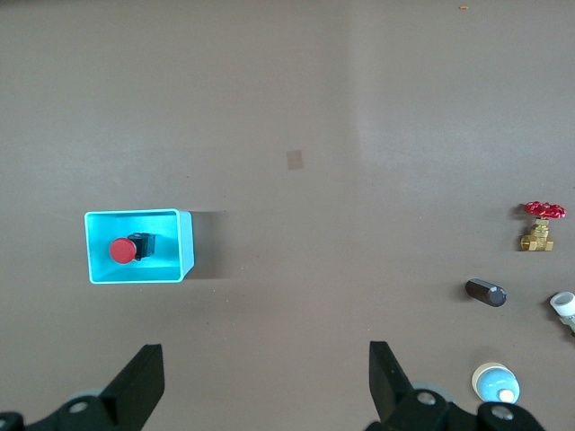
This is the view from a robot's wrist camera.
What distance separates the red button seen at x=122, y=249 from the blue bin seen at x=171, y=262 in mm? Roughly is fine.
about 93 mm

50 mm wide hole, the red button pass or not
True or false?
true

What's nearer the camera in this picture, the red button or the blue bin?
the red button

